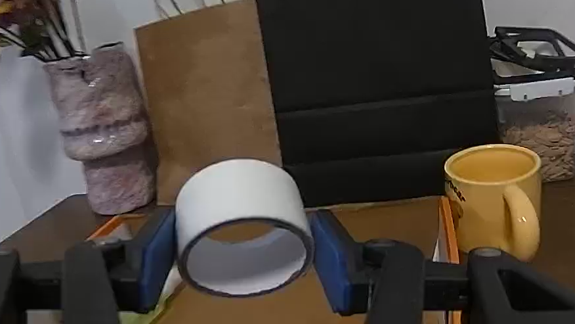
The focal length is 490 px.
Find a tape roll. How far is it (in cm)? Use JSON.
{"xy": [230, 192], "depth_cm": 13.4}
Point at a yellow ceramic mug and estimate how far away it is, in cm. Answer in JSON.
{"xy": [481, 186], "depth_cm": 38.5}
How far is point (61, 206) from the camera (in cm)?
78.7
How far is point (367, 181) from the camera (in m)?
0.551
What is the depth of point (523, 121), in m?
0.485
